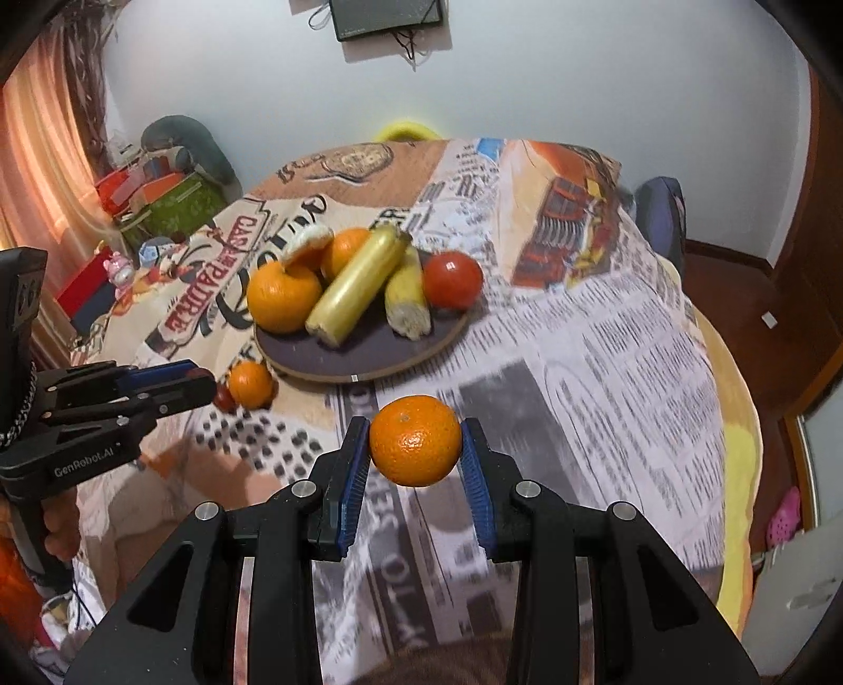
With two side-by-side cameras at this spot, which would have the bigger pixel offset between views: the smaller orange near (414, 436) or the tomato near (452, 276)?
A) the tomato
B) the smaller orange
B) the smaller orange
Ranking the objects by how close they appear to the image's bottom edge, closest first, does the smaller orange near (414, 436) rank above the tomato near (452, 276)?
A) yes
B) no
A) yes
Which of the tomato near (452, 276) or the smaller orange near (414, 436) could a straight wire from the camera reach using the shorter length?
A) the smaller orange
B) the tomato
A) the smaller orange
